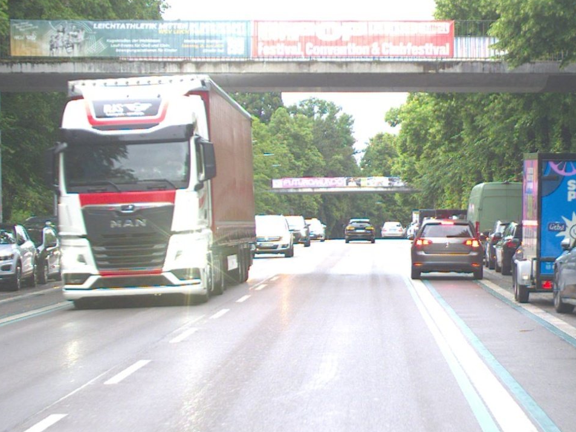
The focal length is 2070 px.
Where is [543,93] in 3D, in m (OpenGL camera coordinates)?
(7.76, 3.70, -62.76)

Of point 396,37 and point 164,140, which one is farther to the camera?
point 396,37

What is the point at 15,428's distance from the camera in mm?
15147

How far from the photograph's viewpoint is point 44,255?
161ft

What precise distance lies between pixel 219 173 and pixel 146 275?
7.13ft

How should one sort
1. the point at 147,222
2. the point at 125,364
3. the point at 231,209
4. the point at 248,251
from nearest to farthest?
the point at 125,364 < the point at 147,222 < the point at 231,209 < the point at 248,251

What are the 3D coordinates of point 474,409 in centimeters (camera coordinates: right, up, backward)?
(148, -153, -1635)

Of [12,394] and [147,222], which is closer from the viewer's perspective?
[12,394]

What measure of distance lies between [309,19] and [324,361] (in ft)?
101

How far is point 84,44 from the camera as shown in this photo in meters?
51.9

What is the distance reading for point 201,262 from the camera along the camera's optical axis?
118 feet

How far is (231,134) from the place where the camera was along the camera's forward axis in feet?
127

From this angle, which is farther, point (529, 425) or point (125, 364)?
point (125, 364)

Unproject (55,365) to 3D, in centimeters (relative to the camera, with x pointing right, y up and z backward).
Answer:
(-236, -151, -2116)

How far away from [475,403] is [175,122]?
19963mm

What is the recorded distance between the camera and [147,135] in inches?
1430

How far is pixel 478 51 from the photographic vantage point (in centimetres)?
5623

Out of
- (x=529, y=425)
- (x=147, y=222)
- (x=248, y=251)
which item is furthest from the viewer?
(x=248, y=251)

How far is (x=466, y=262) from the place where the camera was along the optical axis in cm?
4894

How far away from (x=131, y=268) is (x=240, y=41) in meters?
16.6

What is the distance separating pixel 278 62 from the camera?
51651 millimetres

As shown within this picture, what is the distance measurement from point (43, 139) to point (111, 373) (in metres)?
55.8

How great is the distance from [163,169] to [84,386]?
20.0 metres
